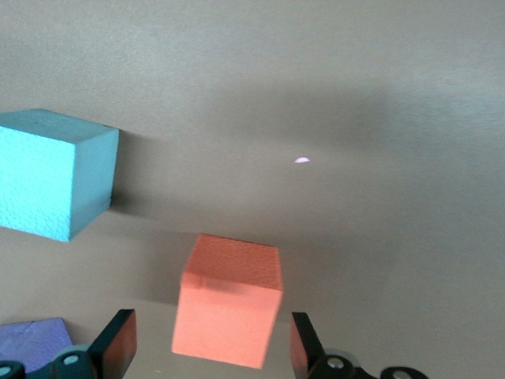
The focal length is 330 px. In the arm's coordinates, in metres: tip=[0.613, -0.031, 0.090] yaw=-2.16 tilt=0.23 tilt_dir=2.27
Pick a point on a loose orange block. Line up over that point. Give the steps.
Loose orange block: at (229, 299)
Going straight down, the gripper lands at: (220, 294)
Error right in the picture ≈ 0.006 m
Error up in the picture ≈ -0.003 m
Picture right, in the arm's axes = (cos(yaw), sin(yaw)) = (cos(-2.16), sin(-2.16)) = (-0.556, -0.831)
Picture up, in the arm's axes = (-sin(yaw), cos(yaw)) = (0.831, -0.556)
Move = error right × picture right + error up × picture up = 0.006 × (-0.556, -0.831) + (-0.003) × (0.831, -0.556) = (-0.006, -0.003) m
Target = tip + move = (0.613, -0.031) + (-0.006, -0.003) = (0.607, -0.034) m
Distance to move = √((-0.006)² + (-0.003)²) = 0.007 m
Lined up already (within 0.02 m)? 0.007 < 0.02, so yes
